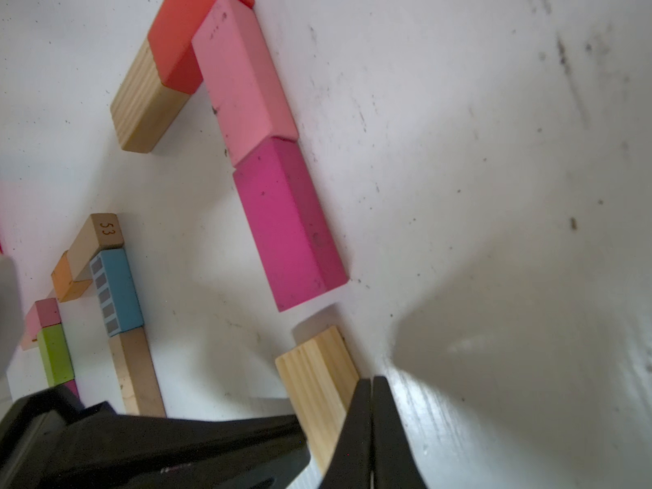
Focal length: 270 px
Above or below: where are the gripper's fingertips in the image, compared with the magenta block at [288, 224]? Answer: below
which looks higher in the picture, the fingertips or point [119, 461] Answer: the fingertips
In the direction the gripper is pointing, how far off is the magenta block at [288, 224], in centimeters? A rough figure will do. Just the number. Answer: 4
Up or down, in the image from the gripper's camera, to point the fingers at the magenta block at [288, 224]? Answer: up
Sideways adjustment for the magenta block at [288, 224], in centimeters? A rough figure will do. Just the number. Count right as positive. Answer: -3
